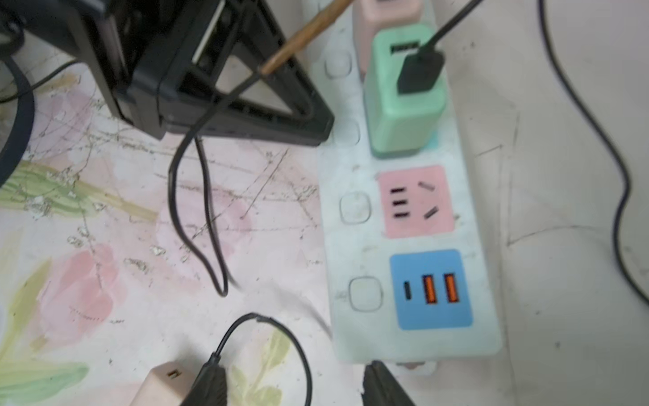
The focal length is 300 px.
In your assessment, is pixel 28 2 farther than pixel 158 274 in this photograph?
No

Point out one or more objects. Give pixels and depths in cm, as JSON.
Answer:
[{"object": "power strip", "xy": [414, 242], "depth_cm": 15.9}, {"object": "green adapter", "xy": [404, 98], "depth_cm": 12.9}]

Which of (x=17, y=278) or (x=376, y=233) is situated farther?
(x=17, y=278)

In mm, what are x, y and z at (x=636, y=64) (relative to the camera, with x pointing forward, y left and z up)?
(202, -183, 76)

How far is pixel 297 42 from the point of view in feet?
0.364

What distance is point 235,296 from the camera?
0.189 metres

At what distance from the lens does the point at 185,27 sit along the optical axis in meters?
0.113

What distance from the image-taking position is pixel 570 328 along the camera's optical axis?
17.3 centimetres

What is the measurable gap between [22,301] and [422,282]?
280 millimetres

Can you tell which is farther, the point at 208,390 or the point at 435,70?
the point at 435,70

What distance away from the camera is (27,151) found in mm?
228

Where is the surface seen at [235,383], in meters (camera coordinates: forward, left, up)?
(0.177, 0.055, -0.104)

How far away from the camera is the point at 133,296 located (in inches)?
7.63

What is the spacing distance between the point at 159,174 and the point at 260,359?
14.3 centimetres

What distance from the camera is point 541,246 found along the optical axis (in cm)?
18.3

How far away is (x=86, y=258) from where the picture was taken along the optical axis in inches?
7.97

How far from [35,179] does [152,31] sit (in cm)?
21.3

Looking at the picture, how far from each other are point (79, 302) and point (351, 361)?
194 mm
